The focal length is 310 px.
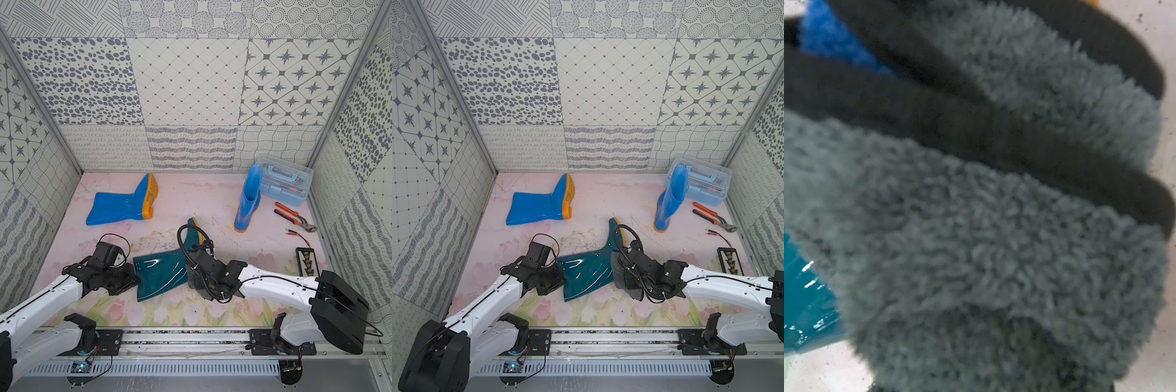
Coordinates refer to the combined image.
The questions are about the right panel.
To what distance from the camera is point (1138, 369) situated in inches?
5.25

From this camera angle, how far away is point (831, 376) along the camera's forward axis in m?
0.185

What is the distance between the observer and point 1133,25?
141 millimetres

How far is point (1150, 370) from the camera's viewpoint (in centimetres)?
13.2

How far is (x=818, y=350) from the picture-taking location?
0.616 ft
